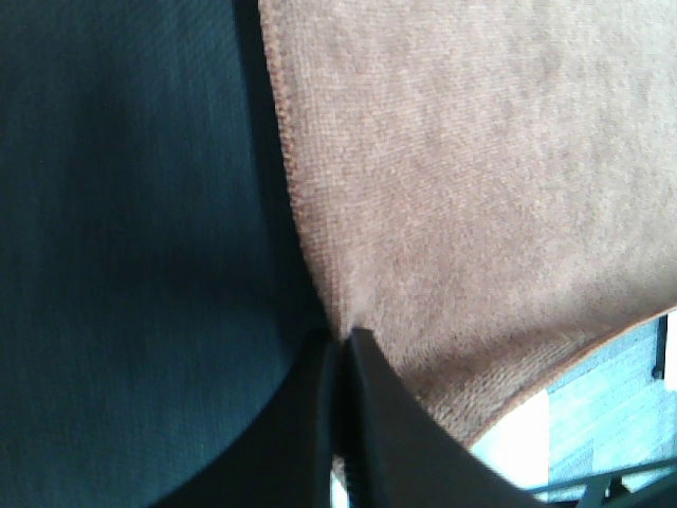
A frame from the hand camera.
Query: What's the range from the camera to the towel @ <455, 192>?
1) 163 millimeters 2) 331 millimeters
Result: 1
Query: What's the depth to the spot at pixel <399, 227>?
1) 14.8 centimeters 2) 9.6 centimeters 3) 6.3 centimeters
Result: 1
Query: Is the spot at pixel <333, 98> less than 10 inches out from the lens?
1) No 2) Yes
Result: 2
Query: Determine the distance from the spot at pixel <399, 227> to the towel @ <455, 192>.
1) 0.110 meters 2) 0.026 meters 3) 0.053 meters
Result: 2
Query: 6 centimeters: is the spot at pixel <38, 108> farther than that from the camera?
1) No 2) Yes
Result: 2
